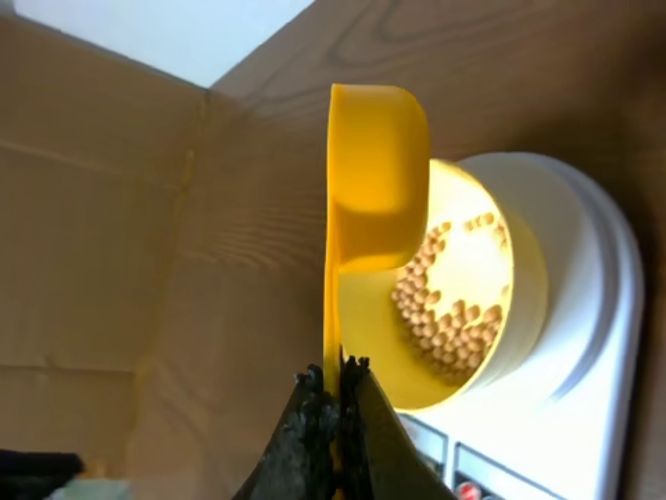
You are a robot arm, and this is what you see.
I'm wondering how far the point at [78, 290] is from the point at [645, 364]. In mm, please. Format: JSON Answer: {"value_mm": 870}
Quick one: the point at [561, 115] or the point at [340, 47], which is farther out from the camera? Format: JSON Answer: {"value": "point at [340, 47]"}
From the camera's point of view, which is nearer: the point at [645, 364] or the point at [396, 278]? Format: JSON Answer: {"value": "point at [645, 364]"}
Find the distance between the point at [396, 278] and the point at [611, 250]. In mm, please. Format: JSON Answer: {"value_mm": 112}
